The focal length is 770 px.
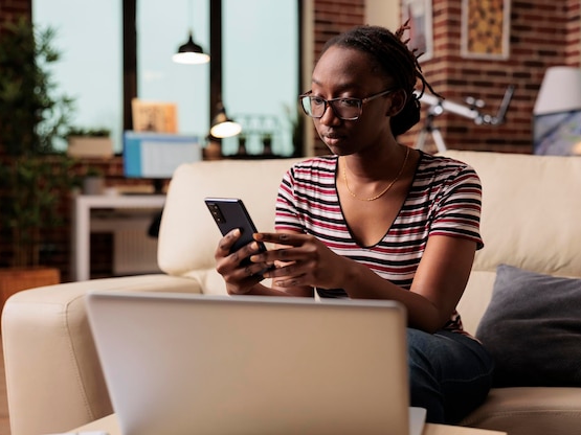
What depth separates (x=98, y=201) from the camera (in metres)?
4.67

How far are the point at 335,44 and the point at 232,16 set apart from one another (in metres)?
4.92

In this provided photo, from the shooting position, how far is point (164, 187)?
18.5ft

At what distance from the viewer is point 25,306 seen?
1618 mm

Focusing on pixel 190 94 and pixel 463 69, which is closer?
pixel 463 69

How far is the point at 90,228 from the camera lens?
532 centimetres

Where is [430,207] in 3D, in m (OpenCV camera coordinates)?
(0.26, -0.02, 1.43)

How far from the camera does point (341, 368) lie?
0.78m

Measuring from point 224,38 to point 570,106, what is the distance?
2668mm

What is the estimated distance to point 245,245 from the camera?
1172mm

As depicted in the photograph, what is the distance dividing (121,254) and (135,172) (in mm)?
815

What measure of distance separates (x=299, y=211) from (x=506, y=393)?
539 mm

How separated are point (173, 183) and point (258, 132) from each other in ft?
13.0

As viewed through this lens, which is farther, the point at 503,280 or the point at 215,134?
the point at 215,134

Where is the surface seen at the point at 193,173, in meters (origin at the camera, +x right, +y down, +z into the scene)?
(-0.27, -0.13, 2.18)

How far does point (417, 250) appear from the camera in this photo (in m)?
1.43

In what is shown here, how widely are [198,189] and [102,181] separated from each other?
3.08 m

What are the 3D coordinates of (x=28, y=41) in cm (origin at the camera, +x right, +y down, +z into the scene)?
(-164, -110, 484)

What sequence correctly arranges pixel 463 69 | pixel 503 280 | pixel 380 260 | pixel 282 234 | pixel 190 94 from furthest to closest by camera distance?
pixel 190 94, pixel 463 69, pixel 503 280, pixel 380 260, pixel 282 234

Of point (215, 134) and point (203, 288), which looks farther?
point (215, 134)

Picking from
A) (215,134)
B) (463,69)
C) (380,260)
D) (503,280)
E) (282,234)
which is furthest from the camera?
(463,69)

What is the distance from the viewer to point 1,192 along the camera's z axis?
524 cm

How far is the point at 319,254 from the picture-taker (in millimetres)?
1095
